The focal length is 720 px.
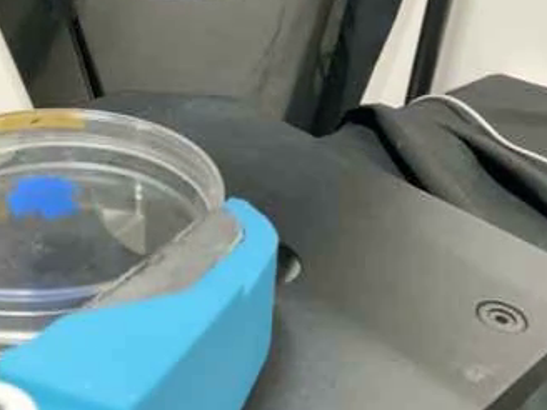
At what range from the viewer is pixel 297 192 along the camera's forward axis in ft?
0.778

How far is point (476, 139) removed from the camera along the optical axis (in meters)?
0.657

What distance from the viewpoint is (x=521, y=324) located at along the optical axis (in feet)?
0.634

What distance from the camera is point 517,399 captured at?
0.180 metres

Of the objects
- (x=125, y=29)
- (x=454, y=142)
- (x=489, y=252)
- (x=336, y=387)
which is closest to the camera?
(x=336, y=387)

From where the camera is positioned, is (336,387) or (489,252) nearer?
(336,387)

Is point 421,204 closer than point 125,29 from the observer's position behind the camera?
Yes

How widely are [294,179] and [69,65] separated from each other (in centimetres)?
64.9

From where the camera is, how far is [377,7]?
907 millimetres

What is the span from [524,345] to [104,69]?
0.751m

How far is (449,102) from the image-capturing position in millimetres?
730

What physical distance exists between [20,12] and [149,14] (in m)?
0.151

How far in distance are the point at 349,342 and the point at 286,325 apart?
0.051 feet

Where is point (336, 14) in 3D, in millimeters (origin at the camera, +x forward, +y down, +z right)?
(916, -243, 79)

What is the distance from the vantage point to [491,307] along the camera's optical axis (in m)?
0.199

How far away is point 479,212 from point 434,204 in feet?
1.169

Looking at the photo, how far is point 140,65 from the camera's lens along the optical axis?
870 millimetres

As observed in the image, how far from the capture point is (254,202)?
9.02 inches

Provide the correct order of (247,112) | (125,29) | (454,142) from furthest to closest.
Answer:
1. (125,29)
2. (454,142)
3. (247,112)

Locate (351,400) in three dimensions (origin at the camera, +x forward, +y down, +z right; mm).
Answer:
(165, 43, 17)

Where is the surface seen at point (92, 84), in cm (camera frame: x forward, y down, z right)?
(60.1, -10.3, -15.3)

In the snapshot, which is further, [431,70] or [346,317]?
[431,70]

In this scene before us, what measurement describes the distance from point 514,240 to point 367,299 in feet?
0.187
